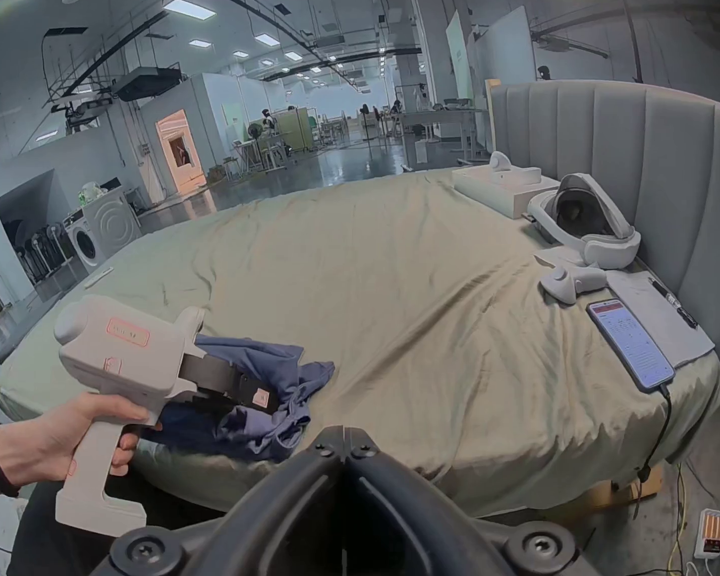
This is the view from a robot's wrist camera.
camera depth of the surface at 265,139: 19.0 feet.
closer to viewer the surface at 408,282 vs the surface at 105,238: The surface at 408,282.
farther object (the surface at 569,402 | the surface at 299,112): The surface at 299,112.
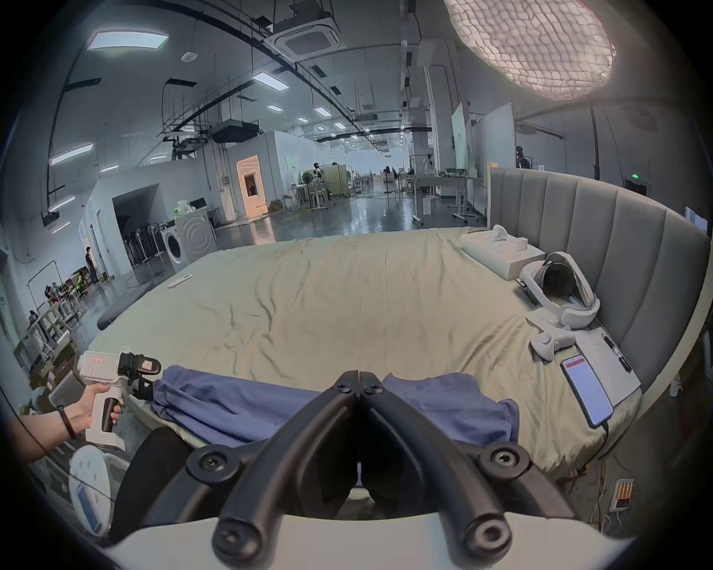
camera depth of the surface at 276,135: 18.5 feet.
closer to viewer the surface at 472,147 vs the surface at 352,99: The surface at 472,147.
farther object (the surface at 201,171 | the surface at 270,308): The surface at 201,171.
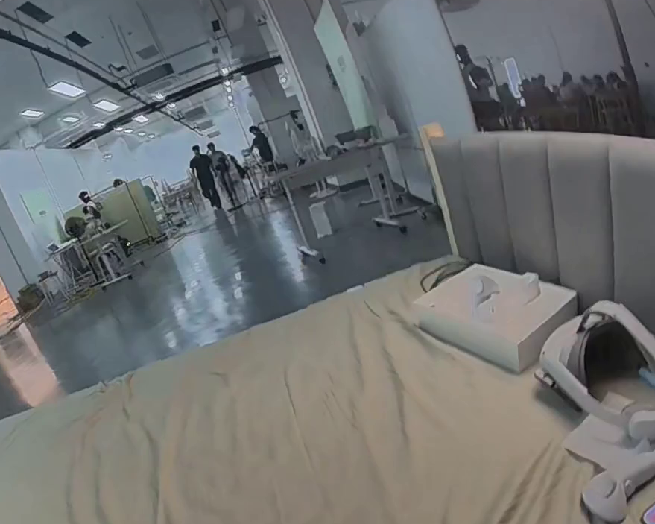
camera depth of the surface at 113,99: 21.6 feet.
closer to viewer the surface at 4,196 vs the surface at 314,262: The surface at 314,262.
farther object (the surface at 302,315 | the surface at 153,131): The surface at 153,131.
